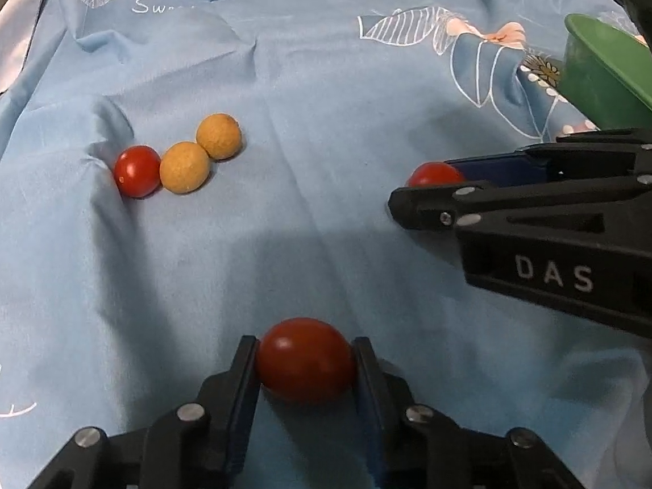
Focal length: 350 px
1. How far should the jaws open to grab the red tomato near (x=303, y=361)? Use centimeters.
Probably around 3.1 centimeters.
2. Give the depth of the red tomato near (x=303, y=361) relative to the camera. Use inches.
The red tomato near (x=303, y=361) sits about 4.0 inches away.
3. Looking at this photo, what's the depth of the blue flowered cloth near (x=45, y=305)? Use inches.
5.4 inches or so.
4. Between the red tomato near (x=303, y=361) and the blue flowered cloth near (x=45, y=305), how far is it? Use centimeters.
The distance is about 13.5 centimeters.
